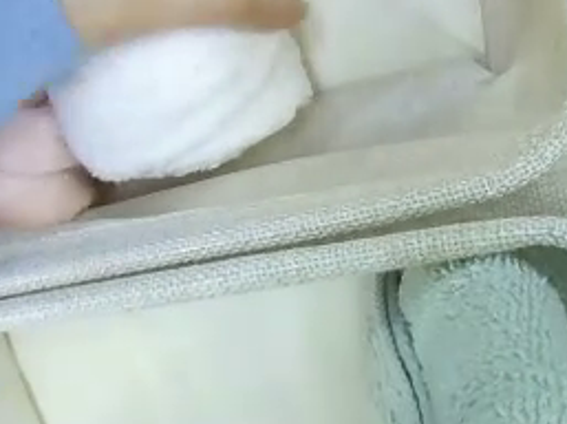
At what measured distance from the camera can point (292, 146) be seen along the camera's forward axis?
26.9 cm

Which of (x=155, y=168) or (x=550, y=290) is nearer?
(x=550, y=290)

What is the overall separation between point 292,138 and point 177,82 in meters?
0.059

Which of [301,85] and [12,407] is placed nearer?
[301,85]

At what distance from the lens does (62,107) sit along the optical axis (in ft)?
0.765

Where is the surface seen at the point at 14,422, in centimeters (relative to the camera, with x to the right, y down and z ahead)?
(-12.9, 9.6, 35.4)

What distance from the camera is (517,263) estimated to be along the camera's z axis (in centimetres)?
17.4

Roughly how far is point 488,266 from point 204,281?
6.4cm

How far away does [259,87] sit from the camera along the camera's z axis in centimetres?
24.1

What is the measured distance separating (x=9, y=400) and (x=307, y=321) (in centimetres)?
14.8

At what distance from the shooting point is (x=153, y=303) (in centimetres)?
18.7

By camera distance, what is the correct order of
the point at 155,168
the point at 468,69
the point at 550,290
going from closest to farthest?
1. the point at 550,290
2. the point at 155,168
3. the point at 468,69

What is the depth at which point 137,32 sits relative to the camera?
0.212 m

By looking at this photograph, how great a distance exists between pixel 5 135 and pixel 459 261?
0.145 metres

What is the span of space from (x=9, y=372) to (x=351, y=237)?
0.802 feet

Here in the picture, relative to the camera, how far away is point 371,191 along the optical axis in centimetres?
17.1

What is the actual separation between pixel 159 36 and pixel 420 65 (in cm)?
10.7

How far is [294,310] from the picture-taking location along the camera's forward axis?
327 millimetres

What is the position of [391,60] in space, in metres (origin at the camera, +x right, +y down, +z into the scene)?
(0.039, -0.056, 0.288)

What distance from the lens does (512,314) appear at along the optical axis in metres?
0.171

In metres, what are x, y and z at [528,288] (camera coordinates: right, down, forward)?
(0.055, 0.017, 0.173)

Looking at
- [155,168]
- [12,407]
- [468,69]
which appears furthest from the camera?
[12,407]

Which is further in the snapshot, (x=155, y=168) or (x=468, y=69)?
(x=468, y=69)
